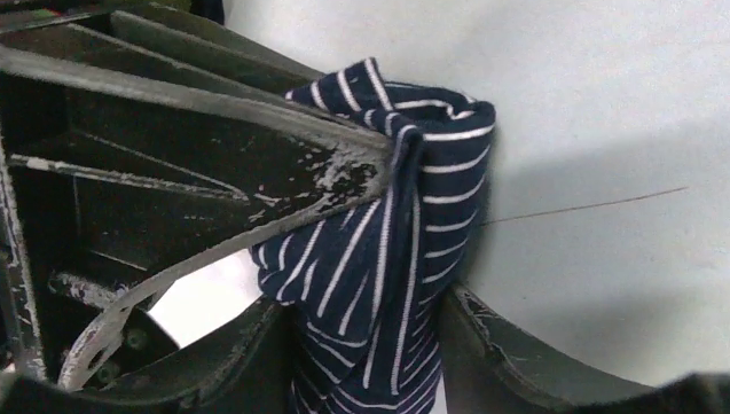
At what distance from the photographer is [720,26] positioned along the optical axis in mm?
73

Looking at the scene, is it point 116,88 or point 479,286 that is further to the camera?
point 479,286

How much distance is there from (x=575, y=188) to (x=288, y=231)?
0.065 m

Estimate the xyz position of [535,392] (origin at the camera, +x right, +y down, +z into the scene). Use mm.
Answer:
(22, 24, 61)

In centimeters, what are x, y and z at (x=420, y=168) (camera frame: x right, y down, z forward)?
(1.2, -0.8, 10.5)

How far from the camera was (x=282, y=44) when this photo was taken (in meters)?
0.198

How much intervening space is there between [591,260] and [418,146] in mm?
45

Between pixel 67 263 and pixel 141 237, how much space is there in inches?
0.87

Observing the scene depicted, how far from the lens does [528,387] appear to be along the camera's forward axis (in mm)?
66

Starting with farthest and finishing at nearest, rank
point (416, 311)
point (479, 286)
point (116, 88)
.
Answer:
point (479, 286) > point (416, 311) > point (116, 88)

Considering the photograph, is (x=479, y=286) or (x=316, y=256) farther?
(x=479, y=286)

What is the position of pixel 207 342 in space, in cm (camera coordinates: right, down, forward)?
(-3.0, 2.5, 9.3)

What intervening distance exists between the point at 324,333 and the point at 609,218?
0.069m

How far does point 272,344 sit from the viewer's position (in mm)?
101

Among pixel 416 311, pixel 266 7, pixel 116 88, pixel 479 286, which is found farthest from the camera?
pixel 266 7

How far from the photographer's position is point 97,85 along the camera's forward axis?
9.7 cm

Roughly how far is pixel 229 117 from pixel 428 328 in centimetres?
7.2

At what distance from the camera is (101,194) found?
0.395 ft

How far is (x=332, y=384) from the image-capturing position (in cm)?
12.6

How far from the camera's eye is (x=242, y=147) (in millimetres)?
107

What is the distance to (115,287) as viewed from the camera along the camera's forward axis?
0.128 meters

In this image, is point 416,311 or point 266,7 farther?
point 266,7

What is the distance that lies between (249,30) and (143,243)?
0.421ft
